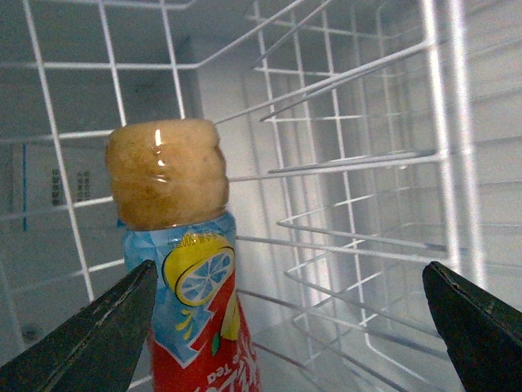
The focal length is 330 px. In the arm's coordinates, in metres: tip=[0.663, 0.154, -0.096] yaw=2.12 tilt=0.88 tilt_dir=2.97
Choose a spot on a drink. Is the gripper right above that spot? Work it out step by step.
Drink: pixel (183, 270)
Where the gripper would land: (193, 258)
Offset right in the picture ≈ -0.004 m
Offset up in the picture ≈ -0.006 m
Picture right, in the arm's axes = (cos(yaw), sin(yaw)) = (cos(2.12), sin(2.12)) = (-0.522, 0.853)
Picture up, in the arm's axes = (-sin(yaw), cos(yaw)) = (-0.853, -0.522)
Move = offset right * picture right + offset up * picture up = -0.004 * (-0.522, 0.853) + (-0.006) * (-0.853, -0.522) = (0.007, 0.000) m
Goal = tip + move = (0.663, 0.154) + (0.007, 0.000) = (0.670, 0.154) m
Distance to move = sqrt(0.007^2 + 0.000^2) = 0.007 m
Lined up (within 0.02 m)? 0.007 < 0.02, so yes
